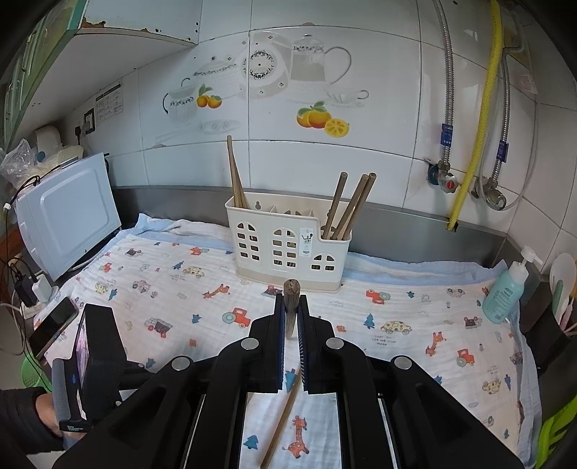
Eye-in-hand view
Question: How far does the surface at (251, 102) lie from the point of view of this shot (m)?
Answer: 0.372 metres

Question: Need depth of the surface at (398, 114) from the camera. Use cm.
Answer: 32.1 centimetres

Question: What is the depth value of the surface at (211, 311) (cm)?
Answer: 33.2 centimetres

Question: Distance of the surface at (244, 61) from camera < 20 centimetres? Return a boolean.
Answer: false

